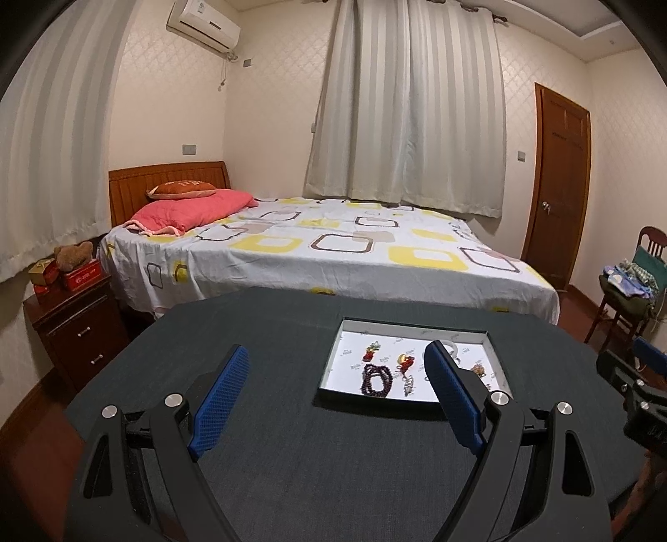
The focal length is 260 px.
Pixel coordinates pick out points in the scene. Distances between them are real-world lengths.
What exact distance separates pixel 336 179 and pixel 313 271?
1.441m

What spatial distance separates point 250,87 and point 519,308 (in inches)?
101.45

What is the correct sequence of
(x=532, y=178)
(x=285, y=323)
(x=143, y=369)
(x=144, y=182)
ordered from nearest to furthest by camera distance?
(x=143, y=369) → (x=285, y=323) → (x=144, y=182) → (x=532, y=178)

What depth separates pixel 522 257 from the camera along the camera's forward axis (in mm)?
1958

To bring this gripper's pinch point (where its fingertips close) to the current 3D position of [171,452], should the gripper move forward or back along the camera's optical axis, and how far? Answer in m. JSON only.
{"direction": "back", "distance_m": 0.082}

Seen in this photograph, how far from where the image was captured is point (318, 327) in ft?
1.878

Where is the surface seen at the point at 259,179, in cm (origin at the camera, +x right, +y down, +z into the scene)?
(-70.3, -90.8, 212.9)

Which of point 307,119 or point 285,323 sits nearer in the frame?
point 285,323

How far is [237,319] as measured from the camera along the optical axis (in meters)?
0.580

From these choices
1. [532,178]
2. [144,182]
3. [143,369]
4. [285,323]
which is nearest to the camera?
[143,369]

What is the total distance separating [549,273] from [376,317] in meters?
2.458

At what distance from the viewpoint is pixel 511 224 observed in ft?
6.163

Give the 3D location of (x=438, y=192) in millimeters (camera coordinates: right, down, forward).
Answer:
(810, -688, 1839)

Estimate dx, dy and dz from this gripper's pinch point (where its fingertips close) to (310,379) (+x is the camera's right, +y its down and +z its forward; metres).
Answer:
(-0.045, 0.140, 0.288)

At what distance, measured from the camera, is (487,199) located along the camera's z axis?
179.5 centimetres

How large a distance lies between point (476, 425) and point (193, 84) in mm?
2437

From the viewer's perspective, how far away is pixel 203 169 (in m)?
1.807

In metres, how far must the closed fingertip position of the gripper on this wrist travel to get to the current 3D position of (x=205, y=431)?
0.079

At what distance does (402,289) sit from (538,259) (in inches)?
84.17

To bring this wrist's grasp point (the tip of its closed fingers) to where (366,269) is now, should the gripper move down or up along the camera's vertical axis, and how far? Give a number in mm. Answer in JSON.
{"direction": "up", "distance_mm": 64}

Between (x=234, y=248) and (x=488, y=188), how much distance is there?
1.967 meters

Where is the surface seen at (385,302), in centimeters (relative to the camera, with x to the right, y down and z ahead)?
(13.8, 6.7, 71.1)

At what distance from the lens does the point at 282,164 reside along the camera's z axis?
205.3cm

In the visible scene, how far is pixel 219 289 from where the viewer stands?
0.826 m

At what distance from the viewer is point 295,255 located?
80.2cm

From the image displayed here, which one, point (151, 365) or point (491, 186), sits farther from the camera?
point (491, 186)

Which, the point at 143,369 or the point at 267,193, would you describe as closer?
the point at 143,369
